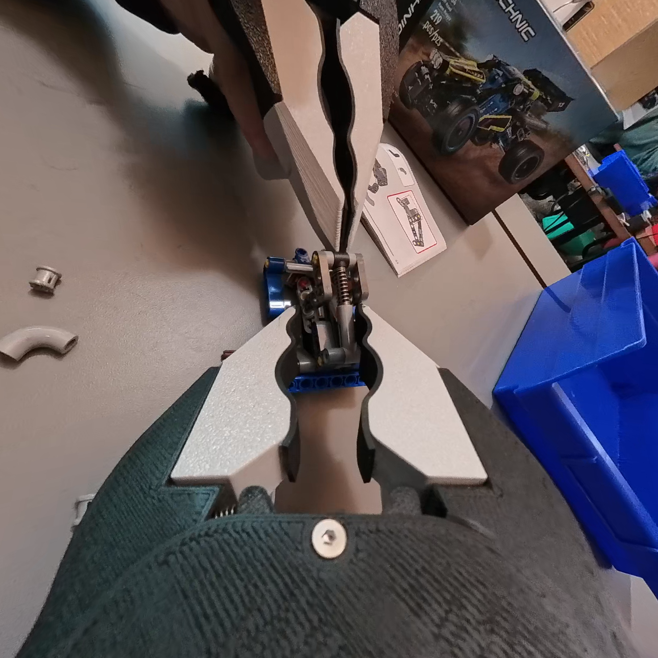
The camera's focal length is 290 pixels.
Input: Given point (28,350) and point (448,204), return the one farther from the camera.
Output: Point (448,204) is the more distant one.
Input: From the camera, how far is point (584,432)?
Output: Looks like 8 in.
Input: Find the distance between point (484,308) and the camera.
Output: The depth is 12 in.
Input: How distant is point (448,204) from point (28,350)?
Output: They're about 15 in apart.
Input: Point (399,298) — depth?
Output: 9 in, roughly.
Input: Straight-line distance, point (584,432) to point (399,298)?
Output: They're about 6 in apart.
